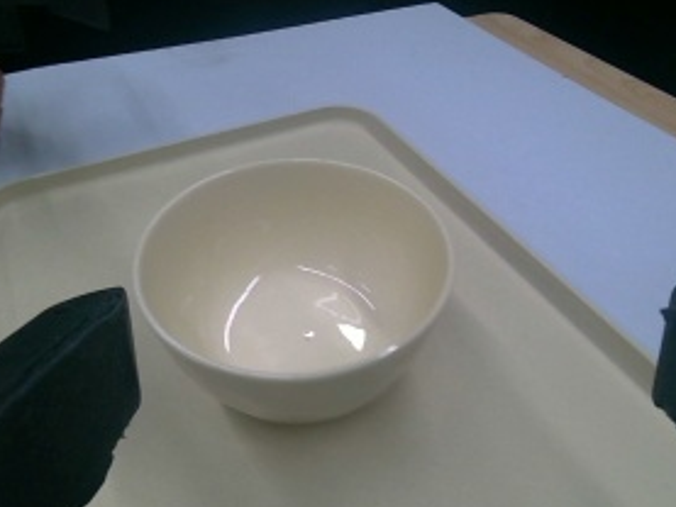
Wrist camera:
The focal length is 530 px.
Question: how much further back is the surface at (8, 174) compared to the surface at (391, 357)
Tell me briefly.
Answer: 18.0cm farther.

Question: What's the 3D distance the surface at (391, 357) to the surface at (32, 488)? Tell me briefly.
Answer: approx 12.5cm

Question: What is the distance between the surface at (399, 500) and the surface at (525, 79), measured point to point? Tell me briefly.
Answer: 38.7cm or so.

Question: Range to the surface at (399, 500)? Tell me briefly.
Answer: Around 19.7cm.

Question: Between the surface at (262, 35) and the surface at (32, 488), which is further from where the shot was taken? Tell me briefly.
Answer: Looks like the surface at (262, 35).

